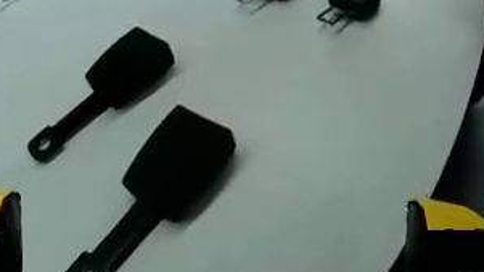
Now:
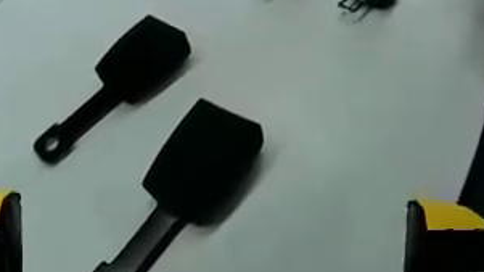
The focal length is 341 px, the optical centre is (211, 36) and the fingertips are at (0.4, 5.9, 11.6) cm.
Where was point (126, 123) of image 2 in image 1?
[113, 126]
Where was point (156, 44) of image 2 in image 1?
[142, 54]
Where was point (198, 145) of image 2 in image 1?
[174, 148]
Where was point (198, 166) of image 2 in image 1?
[171, 167]
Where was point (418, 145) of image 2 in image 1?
[388, 153]
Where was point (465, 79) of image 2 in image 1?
[441, 91]
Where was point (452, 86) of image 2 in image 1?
[428, 97]
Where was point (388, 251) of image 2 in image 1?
[354, 252]
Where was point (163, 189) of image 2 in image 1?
[141, 187]
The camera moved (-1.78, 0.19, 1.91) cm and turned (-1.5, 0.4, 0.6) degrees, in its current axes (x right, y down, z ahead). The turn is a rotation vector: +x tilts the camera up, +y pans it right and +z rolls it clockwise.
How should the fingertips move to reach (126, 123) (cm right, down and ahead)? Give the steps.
Same point in image 1: (113, 126)
Lens distortion: too large to triangulate
Depth by eye ≈ 25.6 cm
Right of the camera ≈ -6.7 cm
Down from the camera ≈ 6.8 cm
Offset = (right, down, depth) - fingertips = (-6.7, 6.8, 25.6) - (0.4, 5.9, 11.6) = (-7.1, 0.9, 14.0) cm
Between the fingers? no
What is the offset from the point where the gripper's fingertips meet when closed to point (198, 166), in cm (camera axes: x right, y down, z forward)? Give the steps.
Same point in image 1: (171, 167)
Lens distortion: small
Corrected for the turn = (171, 167) rotated by (1.5, -0.4, -0.6) degrees = (170, 157)
Disparity in x = 170 - 198 = -28 px
Pixels from centre = 170 - 211 = -41 px
Depth = (focal length * move right - pixels from centre * move ahead) / disparity = (341 * (-1.78) - (-41) * 1.91) / (-28) = (-606.98 - (-78.31)) / (-28) = -528.67 / (-28) = 18.9 cm
Right of the camera ≈ -0.8 cm
Down from the camera ≈ 7.6 cm
Offset = (right, down, depth) - fingertips = (-0.8, 7.6, 18.9) - (0.4, 5.9, 11.6) = (-1.2, 1.7, 7.3) cm
Between the fingers? no
